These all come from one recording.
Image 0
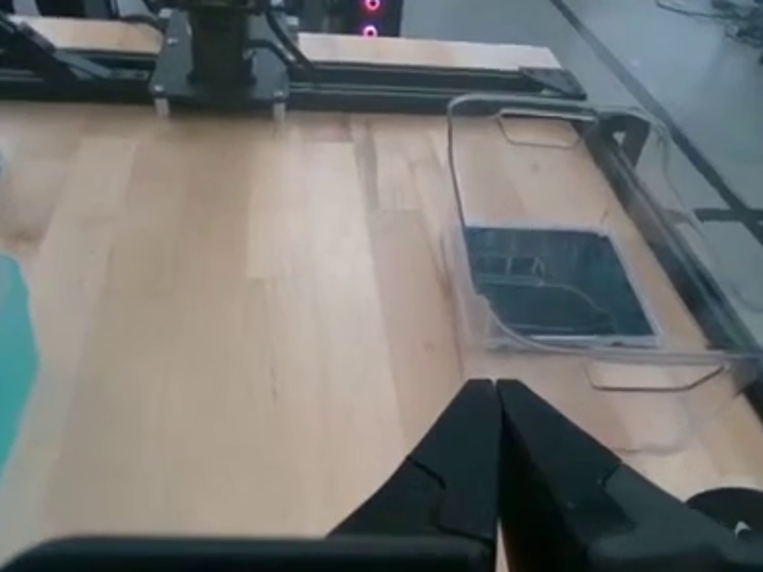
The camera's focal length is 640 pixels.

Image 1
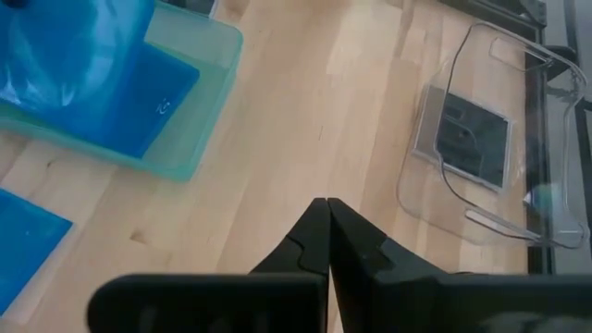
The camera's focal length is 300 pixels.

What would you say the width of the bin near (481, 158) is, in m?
0.245

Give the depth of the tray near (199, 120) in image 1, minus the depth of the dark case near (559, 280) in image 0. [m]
-0.131

